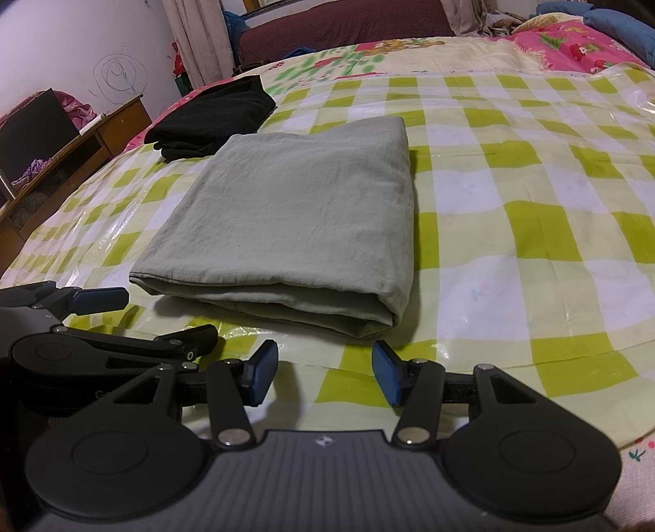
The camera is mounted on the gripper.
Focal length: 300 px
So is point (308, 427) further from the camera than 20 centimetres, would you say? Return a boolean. False
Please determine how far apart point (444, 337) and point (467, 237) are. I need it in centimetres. About 8.3 centimetres
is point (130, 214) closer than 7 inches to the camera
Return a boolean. False
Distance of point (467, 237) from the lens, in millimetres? About 198 millimetres
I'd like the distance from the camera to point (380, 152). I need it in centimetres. About 23.9 centimetres
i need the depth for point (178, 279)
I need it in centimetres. About 18.8 centimetres
